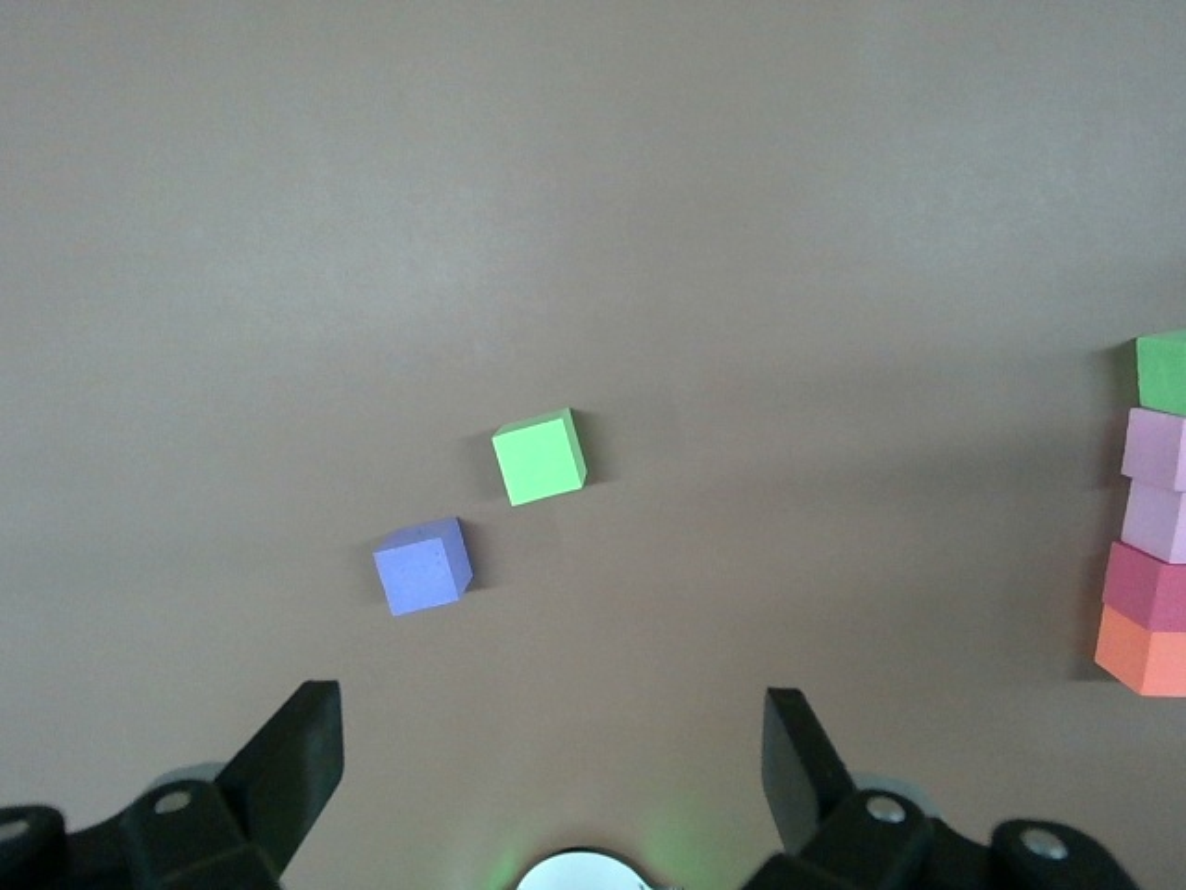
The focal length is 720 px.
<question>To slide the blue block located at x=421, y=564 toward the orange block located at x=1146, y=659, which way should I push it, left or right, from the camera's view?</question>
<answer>right</answer>
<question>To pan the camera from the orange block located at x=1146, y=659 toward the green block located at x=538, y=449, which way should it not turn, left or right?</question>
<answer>right</answer>
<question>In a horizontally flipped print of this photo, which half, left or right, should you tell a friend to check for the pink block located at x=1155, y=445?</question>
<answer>left</answer>
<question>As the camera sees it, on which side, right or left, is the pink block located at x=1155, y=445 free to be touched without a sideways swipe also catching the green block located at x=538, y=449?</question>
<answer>right</answer>
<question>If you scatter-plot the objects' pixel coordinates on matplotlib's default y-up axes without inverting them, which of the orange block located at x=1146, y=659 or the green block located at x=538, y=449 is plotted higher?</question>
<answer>the orange block</answer>
